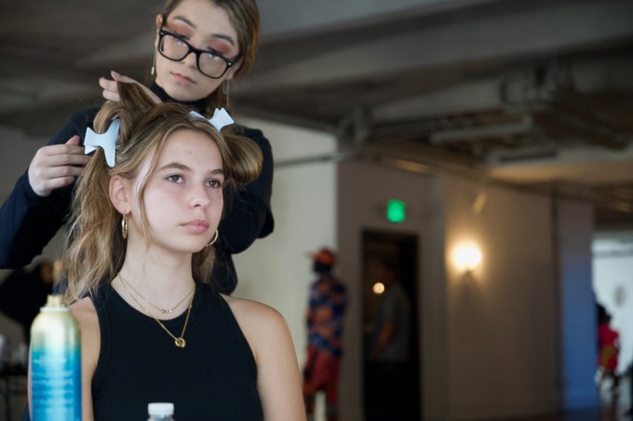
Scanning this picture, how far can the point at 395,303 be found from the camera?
28.6ft

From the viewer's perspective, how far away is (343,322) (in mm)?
8625

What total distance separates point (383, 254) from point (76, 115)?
8.17m

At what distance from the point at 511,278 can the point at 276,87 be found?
531cm

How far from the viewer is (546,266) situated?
12.4 m

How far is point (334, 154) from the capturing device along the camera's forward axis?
916 cm

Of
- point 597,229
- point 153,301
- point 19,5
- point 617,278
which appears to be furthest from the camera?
point 617,278

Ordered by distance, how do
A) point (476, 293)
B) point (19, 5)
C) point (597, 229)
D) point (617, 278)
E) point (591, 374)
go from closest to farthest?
point (19, 5) < point (476, 293) < point (591, 374) < point (597, 229) < point (617, 278)

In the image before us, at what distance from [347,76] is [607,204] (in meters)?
8.24

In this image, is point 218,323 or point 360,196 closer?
point 218,323

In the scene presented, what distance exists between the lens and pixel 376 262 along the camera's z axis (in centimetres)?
976

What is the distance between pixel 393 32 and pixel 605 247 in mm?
16947

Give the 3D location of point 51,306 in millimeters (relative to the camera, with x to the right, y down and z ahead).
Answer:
(-292, 106, 1077)

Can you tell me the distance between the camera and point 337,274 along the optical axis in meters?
9.02

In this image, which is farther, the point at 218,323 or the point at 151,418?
the point at 218,323

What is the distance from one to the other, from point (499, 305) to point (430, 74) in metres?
4.36

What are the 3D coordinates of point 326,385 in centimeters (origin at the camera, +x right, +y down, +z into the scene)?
(8, 145, 812)

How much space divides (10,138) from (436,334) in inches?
188

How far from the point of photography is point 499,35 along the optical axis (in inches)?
255

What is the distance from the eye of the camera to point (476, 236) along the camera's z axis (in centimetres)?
1093

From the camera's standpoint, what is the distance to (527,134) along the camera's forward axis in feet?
31.8

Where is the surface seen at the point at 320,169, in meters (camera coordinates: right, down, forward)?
(0.04, -0.38, 9.24)

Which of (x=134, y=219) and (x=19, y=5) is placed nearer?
(x=134, y=219)
